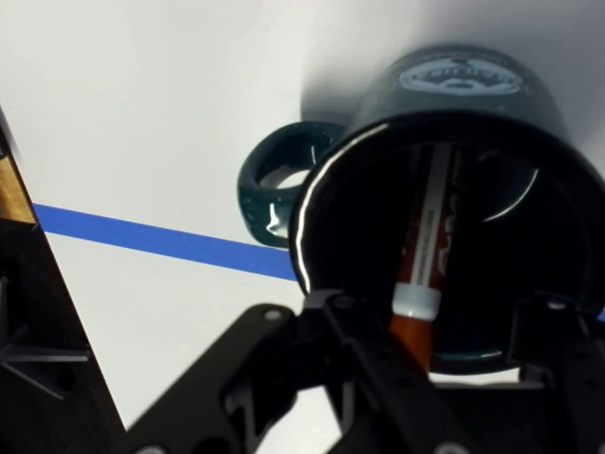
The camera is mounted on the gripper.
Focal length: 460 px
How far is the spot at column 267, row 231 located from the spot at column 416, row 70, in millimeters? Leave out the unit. 80
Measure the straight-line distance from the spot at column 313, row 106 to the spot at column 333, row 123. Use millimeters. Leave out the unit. 13
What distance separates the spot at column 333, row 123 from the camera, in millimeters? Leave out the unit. 226
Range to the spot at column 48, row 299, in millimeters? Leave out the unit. 1723
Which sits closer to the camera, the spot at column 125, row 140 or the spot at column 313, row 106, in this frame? spot at column 313, row 106
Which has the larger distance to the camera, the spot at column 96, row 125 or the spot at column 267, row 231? spot at column 96, row 125
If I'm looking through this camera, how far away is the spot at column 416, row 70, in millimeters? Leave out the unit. 165
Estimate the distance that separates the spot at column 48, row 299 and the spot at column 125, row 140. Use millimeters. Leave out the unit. 1689
